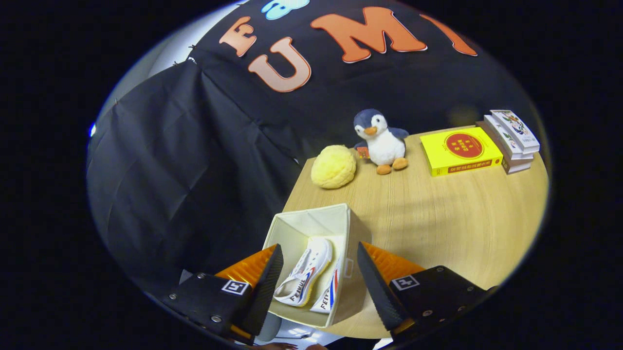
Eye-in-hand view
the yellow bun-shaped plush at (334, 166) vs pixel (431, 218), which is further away the yellow bun-shaped plush at (334, 166)
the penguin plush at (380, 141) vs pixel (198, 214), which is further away pixel (198, 214)
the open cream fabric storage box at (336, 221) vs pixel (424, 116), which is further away pixel (424, 116)
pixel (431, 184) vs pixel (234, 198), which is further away pixel (234, 198)
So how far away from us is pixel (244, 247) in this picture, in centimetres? 95.4 cm
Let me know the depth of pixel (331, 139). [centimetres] 95.7 cm
